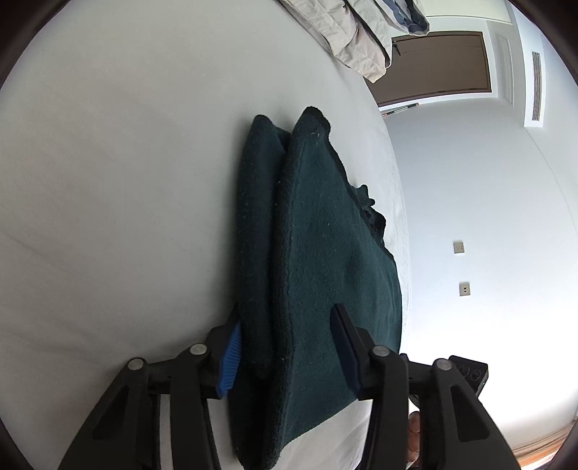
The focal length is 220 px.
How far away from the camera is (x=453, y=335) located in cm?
115.5

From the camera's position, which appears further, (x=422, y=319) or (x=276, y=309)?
(x=422, y=319)

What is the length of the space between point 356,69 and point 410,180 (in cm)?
166.0

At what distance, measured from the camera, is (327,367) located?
15.0 cm

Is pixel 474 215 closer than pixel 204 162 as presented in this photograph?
No

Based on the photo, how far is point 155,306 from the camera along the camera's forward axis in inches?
3.00

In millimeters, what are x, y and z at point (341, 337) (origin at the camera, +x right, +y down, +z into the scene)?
(23, 39, 93)

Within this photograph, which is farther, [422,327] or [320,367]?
[422,327]

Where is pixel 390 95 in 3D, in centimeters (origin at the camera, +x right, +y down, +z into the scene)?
(122.8, -189.6, 201.3)

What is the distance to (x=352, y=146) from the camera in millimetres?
356

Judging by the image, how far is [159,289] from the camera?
79 millimetres

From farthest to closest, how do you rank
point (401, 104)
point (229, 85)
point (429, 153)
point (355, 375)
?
point (401, 104), point (429, 153), point (229, 85), point (355, 375)

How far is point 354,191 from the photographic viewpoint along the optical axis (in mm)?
285

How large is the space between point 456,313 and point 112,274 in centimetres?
172.6

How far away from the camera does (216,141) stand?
0.110 meters

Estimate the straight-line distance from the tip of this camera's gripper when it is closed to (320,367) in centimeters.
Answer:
5.5

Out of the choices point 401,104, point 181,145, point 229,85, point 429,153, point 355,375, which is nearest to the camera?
point 355,375

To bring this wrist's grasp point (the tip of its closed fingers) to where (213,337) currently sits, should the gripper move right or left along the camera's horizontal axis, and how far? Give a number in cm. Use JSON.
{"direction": "left", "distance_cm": 3.1}

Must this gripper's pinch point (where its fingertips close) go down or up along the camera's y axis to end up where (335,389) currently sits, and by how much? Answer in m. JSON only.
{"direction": "down", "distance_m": 0.080}

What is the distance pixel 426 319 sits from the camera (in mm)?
1310

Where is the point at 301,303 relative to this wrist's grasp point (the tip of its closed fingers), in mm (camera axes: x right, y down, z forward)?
(7, -3, 3)

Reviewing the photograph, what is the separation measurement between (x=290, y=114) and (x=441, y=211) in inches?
70.91

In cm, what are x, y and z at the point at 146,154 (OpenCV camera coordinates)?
(-6.3, -4.2, 7.6)

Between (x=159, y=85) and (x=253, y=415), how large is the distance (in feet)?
0.598

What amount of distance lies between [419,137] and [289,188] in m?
2.476

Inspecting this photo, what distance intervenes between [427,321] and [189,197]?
1.666 m

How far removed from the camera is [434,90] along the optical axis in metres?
1.715
